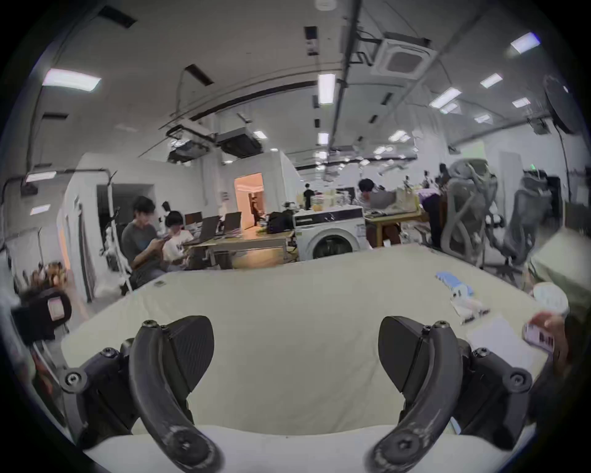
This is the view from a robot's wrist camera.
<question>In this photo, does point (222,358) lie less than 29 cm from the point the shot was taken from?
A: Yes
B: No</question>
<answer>B</answer>
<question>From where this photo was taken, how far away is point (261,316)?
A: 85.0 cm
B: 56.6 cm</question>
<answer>B</answer>
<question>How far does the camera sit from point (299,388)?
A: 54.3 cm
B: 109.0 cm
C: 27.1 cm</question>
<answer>C</answer>
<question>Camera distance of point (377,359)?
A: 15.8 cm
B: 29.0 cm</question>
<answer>B</answer>
